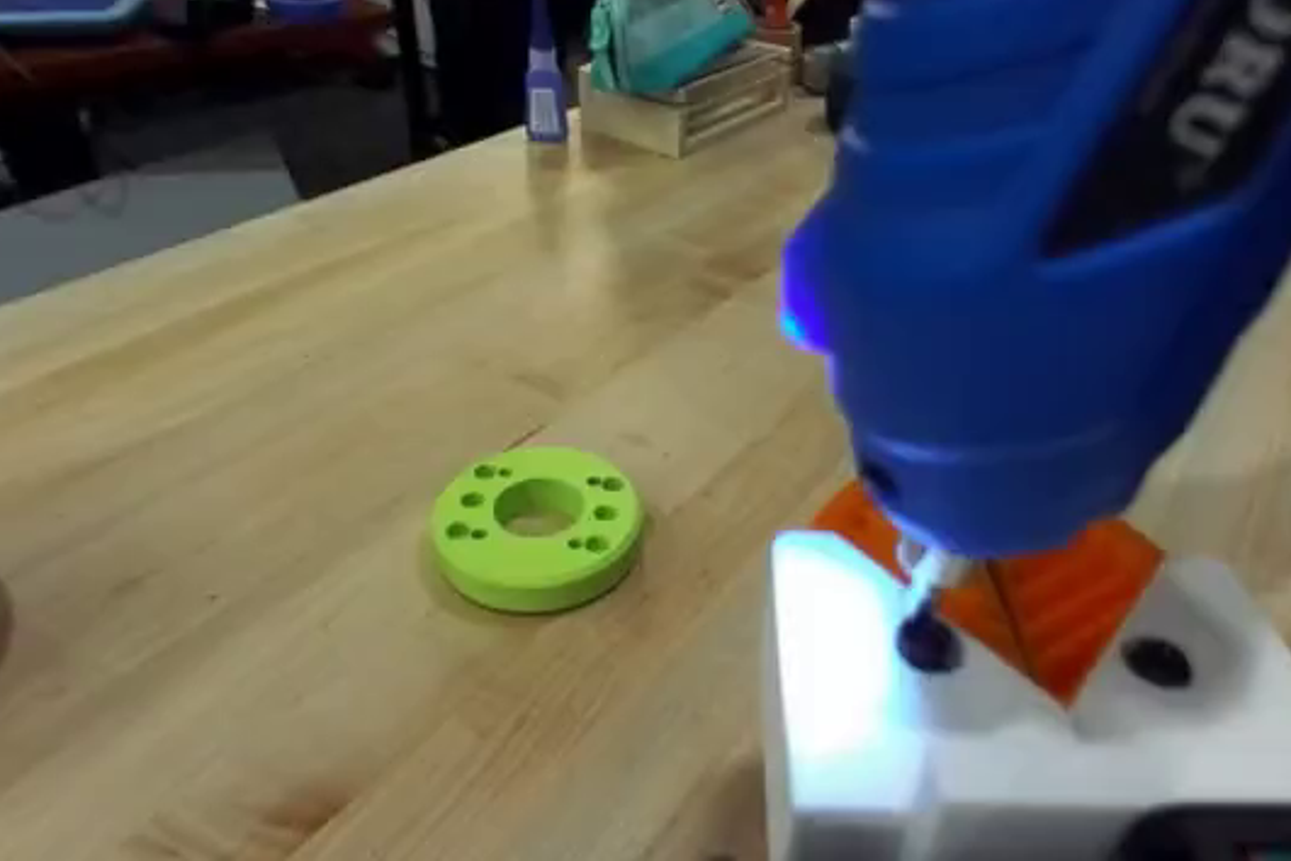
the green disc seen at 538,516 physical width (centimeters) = 8.6
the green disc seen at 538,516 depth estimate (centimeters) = 40.3
